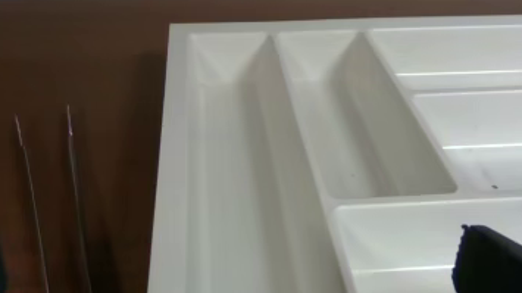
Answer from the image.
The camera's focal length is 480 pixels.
pre-approach fingertip alignment for the thin metal utensil located at (44,267): left: 4.4in / down: 5.8in
L/R offset from the fingertips to the white tray located at (365,134): right: 4.1in
TCP advance needed to reach the thin metal utensil located at (44,267): 5.2in
the white tray located at (365,134) forward offset from the jaw tips along the gripper's axis: 9.8in
